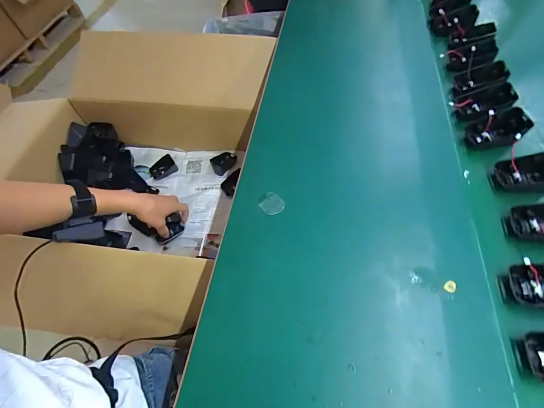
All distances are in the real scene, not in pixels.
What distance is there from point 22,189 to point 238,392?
0.409 metres

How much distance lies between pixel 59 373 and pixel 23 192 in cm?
25.5

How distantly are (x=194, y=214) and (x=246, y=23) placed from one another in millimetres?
683

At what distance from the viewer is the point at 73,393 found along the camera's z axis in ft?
1.025

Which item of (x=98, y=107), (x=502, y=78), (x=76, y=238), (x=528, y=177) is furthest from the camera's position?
(x=98, y=107)

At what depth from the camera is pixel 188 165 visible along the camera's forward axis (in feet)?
2.532

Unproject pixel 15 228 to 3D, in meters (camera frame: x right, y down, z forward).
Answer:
(-0.369, 0.035, 0.412)

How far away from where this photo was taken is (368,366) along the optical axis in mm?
267

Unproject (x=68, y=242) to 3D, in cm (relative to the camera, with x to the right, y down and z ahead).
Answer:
(-34.5, 6.5, 48.4)

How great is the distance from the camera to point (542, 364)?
262 mm

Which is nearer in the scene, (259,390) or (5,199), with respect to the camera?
(259,390)

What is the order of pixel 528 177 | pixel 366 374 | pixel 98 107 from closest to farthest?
pixel 366 374, pixel 528 177, pixel 98 107

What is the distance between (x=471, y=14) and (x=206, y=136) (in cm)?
59.0

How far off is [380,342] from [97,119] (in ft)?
2.695

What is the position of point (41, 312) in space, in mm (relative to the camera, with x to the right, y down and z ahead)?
(-399, 188, 494)

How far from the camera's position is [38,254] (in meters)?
0.470

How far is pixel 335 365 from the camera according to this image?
27.2cm

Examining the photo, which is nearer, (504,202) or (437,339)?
(437,339)

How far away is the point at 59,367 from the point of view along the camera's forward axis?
1.115 feet

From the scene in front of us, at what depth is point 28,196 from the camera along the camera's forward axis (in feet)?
1.349

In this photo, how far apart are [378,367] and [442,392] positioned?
0.177ft

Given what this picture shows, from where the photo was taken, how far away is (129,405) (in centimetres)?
34.7

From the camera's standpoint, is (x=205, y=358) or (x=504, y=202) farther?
(x=504, y=202)
